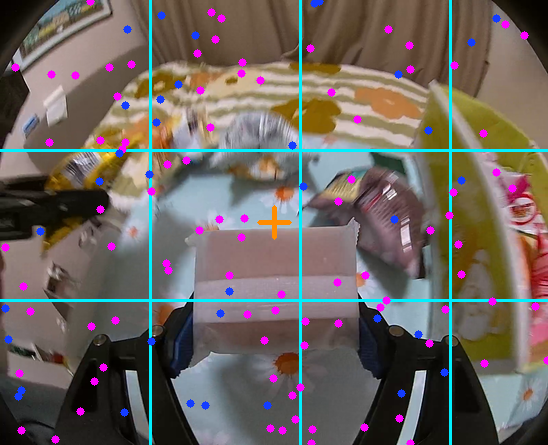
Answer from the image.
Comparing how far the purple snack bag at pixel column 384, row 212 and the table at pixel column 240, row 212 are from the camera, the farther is the table.
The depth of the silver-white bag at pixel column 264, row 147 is 8.2 inches.
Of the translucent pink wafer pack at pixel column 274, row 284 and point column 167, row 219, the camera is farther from point column 167, row 219.
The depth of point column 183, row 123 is 8.8 inches.
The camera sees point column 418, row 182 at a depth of 8.9 inches.
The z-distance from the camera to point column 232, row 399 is 5.7 inches.
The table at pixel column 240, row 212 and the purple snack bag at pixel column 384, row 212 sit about 6.1 inches from each other.
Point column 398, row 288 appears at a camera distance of 6.9 inches.
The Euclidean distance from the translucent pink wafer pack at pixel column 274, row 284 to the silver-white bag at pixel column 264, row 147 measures 6.5 inches.
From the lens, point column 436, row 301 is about 5.7 inches away.
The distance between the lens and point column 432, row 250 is 6.9 inches.
